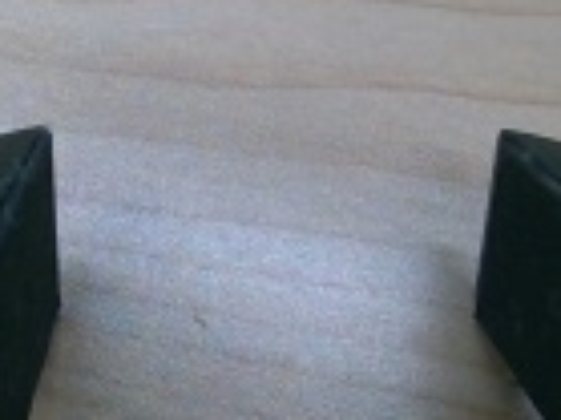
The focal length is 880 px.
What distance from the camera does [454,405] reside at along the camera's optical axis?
4.26 inches

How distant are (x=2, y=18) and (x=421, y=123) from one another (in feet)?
0.207

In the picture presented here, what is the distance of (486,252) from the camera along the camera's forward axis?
0.101m

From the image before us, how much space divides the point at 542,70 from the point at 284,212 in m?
0.045

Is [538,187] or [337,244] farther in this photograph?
[337,244]

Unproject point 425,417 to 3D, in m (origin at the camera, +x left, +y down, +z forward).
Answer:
(-0.017, 0.025, 0.107)

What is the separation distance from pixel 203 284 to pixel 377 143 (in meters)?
0.032

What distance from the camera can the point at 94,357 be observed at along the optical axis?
0.347 feet

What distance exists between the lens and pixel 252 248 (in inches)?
4.49

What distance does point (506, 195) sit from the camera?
0.094m

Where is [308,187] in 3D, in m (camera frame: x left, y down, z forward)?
(-0.003, -0.003, 0.119)

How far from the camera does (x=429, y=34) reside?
5.20 inches

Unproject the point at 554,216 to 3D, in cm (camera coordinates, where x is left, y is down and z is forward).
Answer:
(-2.5, 0.0, 8.5)

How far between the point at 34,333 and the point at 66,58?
52 mm

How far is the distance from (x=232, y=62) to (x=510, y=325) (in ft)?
0.181

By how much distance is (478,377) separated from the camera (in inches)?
4.34

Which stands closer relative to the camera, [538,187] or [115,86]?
[538,187]

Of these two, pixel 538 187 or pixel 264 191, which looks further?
pixel 264 191

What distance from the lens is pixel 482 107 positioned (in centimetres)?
12.8

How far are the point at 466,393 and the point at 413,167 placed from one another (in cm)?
3.1

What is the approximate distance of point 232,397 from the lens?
0.347 feet
